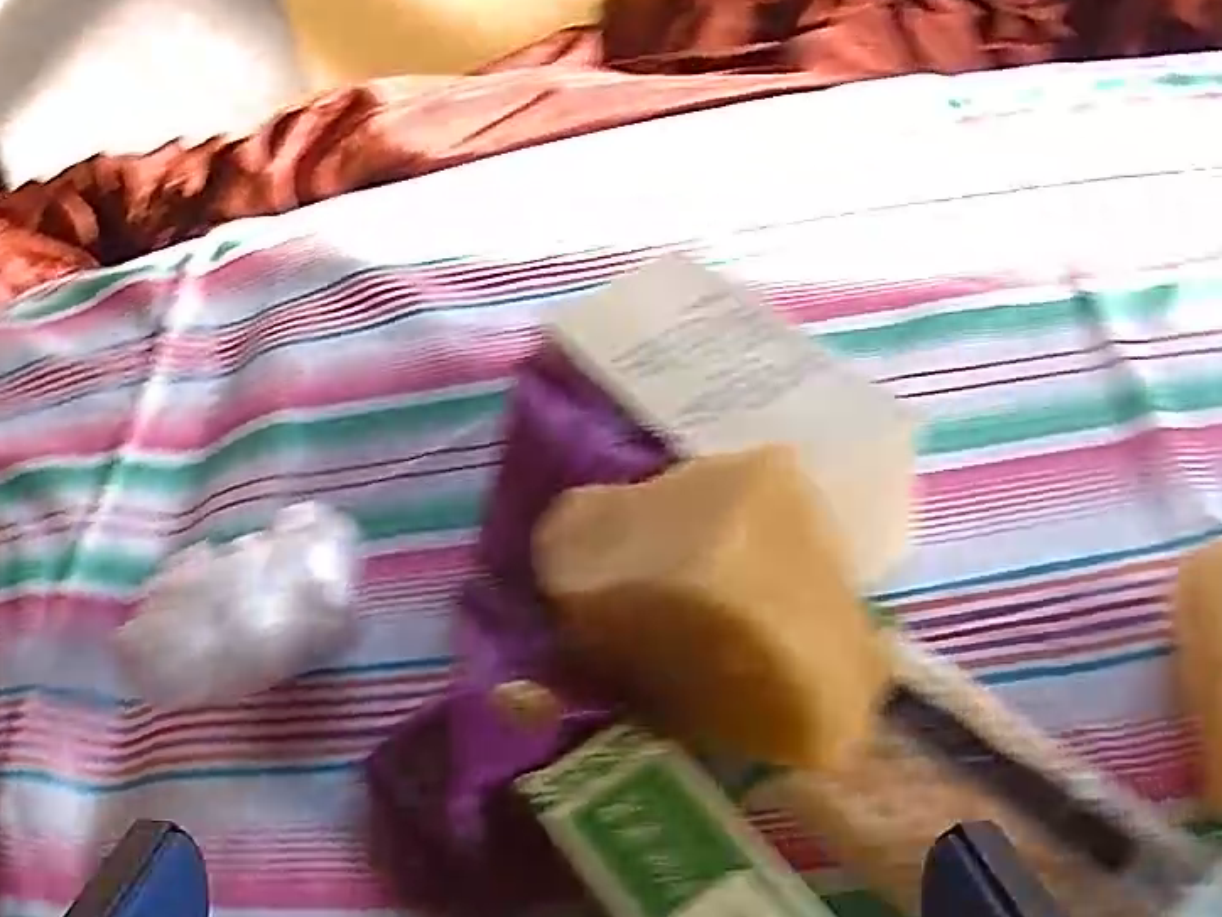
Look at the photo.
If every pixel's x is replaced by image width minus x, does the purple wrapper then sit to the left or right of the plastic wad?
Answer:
left
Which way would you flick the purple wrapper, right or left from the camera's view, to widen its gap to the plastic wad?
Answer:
right
